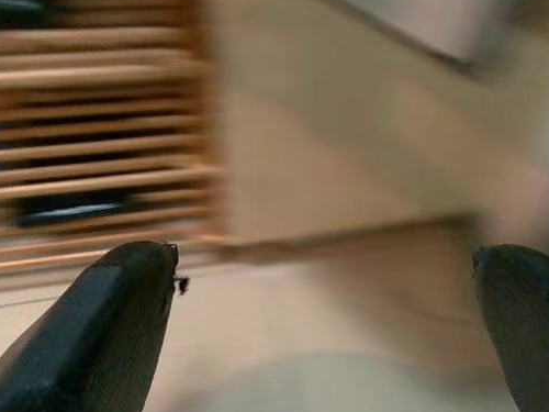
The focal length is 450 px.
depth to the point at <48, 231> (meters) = 0.830
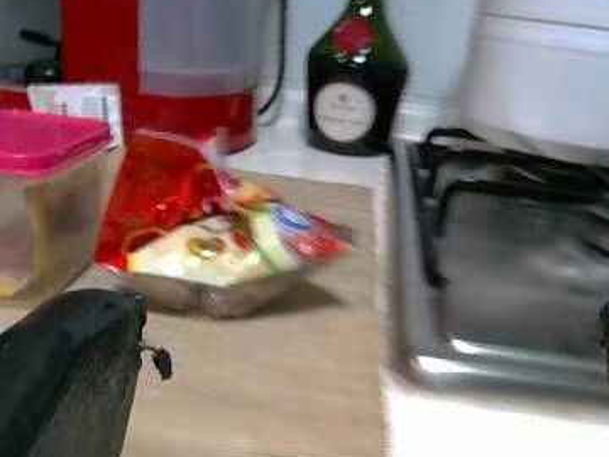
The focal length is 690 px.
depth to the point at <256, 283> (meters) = 0.283
